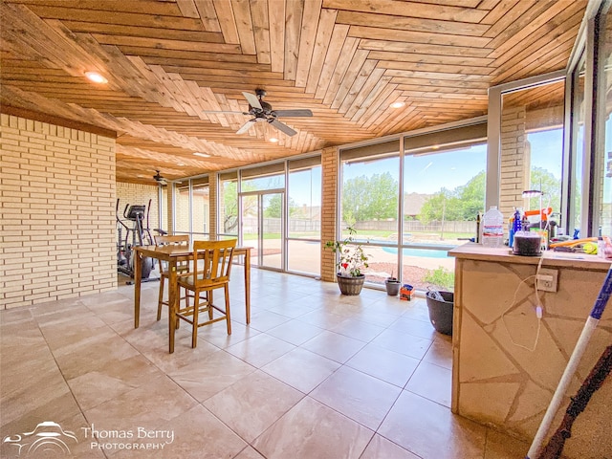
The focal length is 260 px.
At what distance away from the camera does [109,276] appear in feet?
14.4

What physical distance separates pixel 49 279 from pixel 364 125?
5301mm

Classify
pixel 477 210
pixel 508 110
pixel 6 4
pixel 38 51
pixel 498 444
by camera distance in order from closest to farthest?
pixel 498 444
pixel 6 4
pixel 38 51
pixel 508 110
pixel 477 210

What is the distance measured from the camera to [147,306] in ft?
11.7

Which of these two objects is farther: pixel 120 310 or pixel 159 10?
pixel 120 310

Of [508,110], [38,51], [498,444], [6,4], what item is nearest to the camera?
[498,444]

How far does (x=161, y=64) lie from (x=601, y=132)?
12.3ft

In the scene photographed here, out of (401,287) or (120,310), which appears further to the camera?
(401,287)

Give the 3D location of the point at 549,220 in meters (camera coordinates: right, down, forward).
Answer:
(1.93, -0.07, 2.03)

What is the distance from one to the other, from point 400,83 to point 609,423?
9.86ft

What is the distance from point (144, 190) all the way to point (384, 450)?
1029cm

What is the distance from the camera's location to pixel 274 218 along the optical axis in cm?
641

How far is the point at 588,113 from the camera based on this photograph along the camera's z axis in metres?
2.08

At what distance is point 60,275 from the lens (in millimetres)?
3881

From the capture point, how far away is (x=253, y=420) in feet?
5.14

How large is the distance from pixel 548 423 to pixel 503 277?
0.68 m

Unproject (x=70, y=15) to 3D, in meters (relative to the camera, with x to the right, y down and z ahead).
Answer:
(-1.70, -1.54, 1.85)

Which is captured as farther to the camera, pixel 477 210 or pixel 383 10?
pixel 477 210

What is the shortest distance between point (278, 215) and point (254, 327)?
369 centimetres

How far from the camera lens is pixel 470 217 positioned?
3.87 metres

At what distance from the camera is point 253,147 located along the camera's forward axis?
5.24 metres

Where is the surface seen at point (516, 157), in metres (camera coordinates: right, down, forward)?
(2.45, -0.84, 2.98)

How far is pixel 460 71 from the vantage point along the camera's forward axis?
2.58 metres
